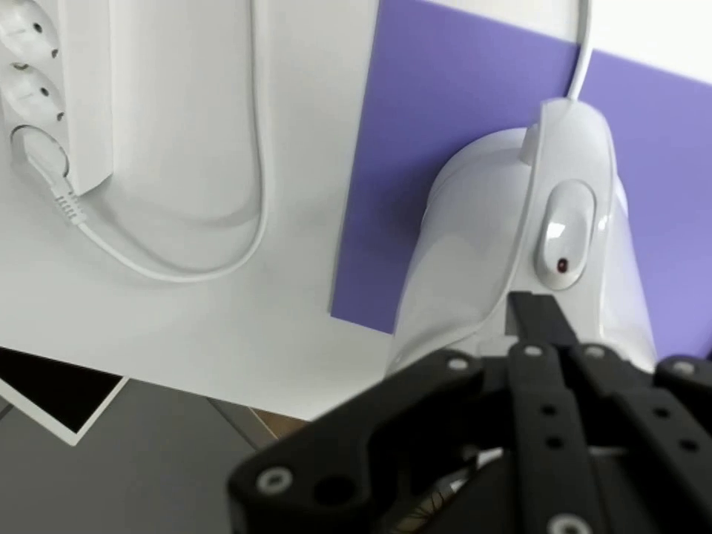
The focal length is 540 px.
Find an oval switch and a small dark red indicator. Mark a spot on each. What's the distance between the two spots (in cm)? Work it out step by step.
Oval switch: pixel (568, 223), depth ≈ 19.0 cm
Small dark red indicator: pixel (562, 265), depth ≈ 19.5 cm
Gap in the image plane ≈ 1.5 cm
Depth gap = 19.5 - 19.0 = 0.5 cm
Total distance = √(gap in the image plane² + depth gap²) = √(1.5² + 0.5²) = 1.6 cm
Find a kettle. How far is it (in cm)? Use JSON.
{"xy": [462, 253], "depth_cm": 24.9}
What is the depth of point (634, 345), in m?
0.216
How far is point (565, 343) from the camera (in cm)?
13.5
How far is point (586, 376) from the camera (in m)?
0.118
